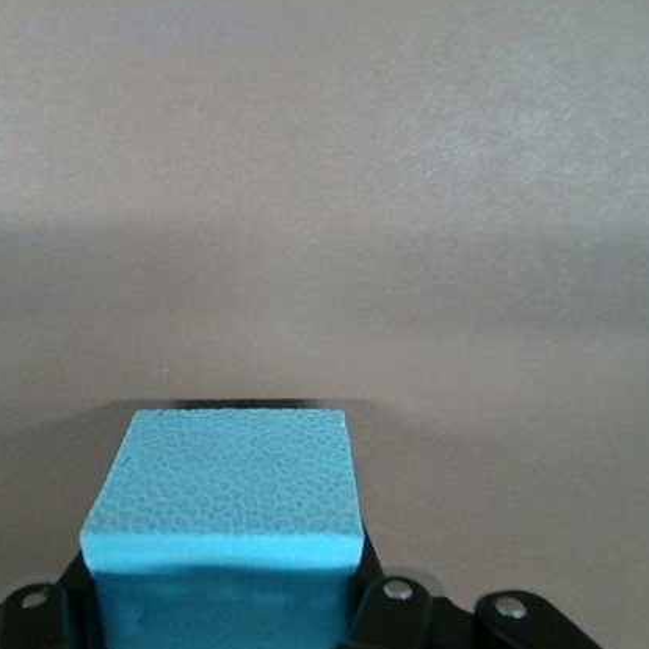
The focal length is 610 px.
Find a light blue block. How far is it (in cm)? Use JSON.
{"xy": [223, 535], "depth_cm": 11.8}
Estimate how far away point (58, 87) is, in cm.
17.0
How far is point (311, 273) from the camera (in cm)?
18.1
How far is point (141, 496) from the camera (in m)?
0.130
